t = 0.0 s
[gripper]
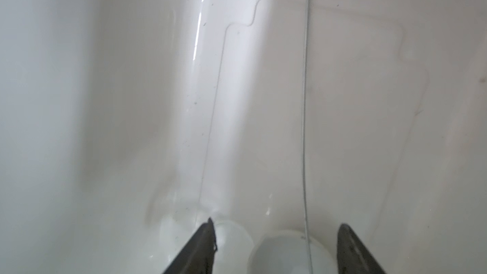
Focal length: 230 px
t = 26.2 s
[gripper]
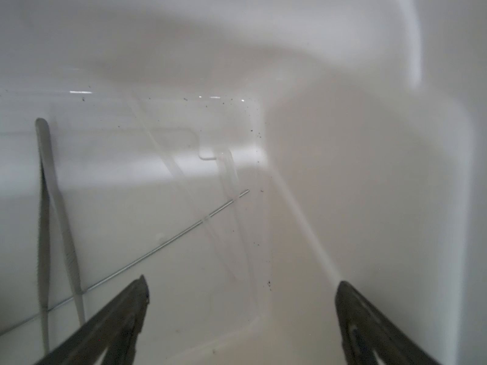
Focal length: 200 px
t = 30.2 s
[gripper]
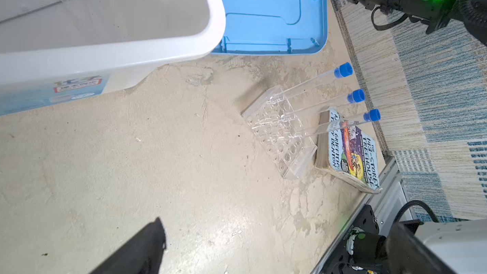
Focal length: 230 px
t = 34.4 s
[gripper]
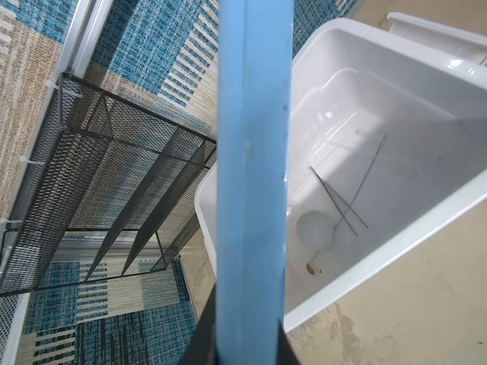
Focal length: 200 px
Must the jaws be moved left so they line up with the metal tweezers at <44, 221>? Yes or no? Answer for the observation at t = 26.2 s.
yes

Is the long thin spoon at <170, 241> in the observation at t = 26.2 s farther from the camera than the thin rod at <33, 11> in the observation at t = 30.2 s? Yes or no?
no

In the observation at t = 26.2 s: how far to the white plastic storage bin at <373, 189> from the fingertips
7.3 cm

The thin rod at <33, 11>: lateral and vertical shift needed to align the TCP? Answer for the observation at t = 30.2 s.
24.2 cm to the left, 6.4 cm up

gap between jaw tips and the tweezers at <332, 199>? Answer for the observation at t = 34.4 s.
32.0 cm

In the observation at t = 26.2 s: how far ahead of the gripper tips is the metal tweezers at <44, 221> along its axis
3.2 cm

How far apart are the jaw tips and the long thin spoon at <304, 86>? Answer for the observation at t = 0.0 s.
9.0 cm

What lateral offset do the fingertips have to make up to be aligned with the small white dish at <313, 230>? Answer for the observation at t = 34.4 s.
13.0 cm to the right

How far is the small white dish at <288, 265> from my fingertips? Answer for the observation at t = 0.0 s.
8.5 cm

